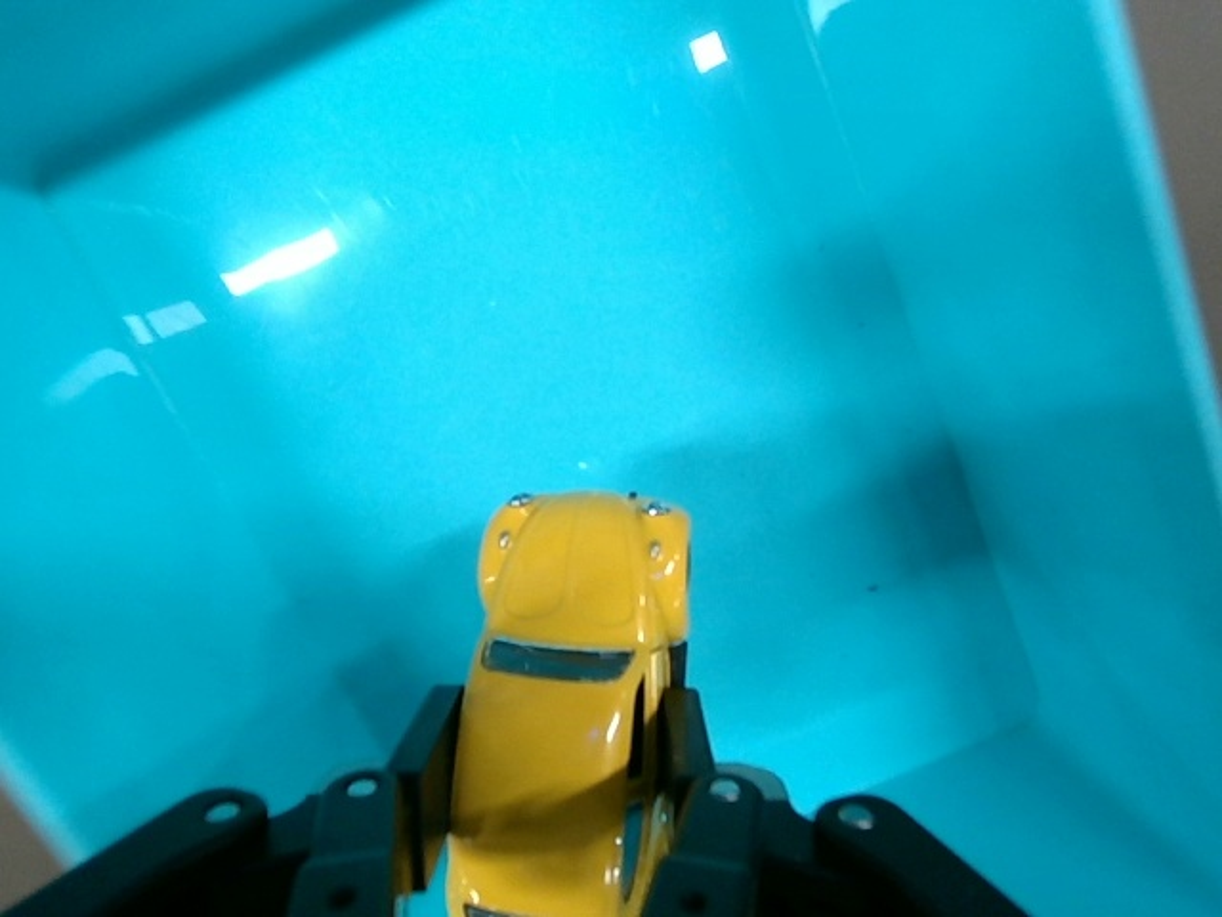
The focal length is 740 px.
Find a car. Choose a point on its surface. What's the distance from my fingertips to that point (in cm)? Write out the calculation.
Where the fingertips would meet: pixel (567, 730), depth ≈ 16.4 cm
Car: pixel (562, 816), depth ≈ 13.3 cm
Forward = object depth - fingertip depth = 13.3 - 16.4 = -3.1 cm
Right of the fingertips ≈ 0.1 cm
Down from the fingertips ≈ 0.5 cm
Straight-line distance = √(forward² + right² + down²) = √((-3.1)² + 0.1² + 0.5²) = 3.1 cm
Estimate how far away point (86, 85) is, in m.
0.177
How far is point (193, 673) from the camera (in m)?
0.200
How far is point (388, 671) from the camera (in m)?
0.253
